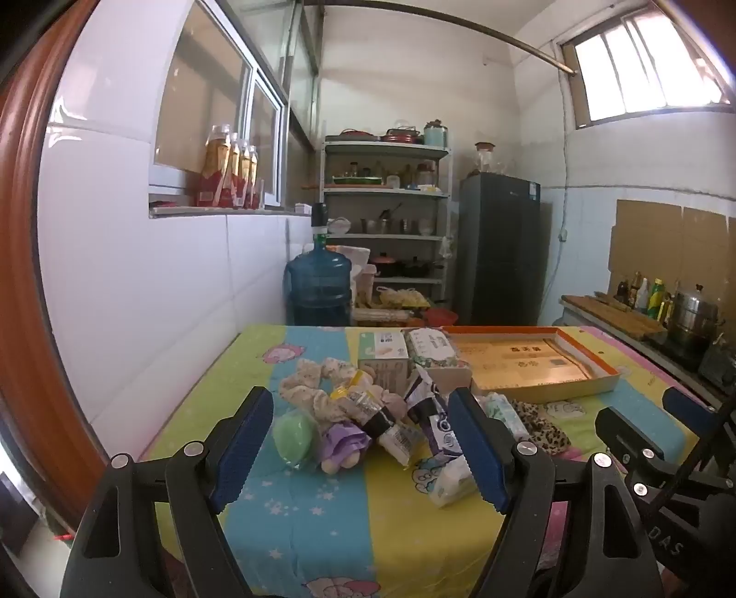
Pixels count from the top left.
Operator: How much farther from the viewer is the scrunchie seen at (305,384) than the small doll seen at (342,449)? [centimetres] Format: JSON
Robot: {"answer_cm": 6.5}
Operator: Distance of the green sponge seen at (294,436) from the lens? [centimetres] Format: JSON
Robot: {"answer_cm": 25.6}
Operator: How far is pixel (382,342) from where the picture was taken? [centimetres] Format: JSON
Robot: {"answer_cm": 39.6}
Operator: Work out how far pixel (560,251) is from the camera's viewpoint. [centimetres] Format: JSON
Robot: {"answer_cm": 185.6}
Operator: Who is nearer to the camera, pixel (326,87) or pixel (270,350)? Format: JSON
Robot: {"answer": "pixel (270,350)"}
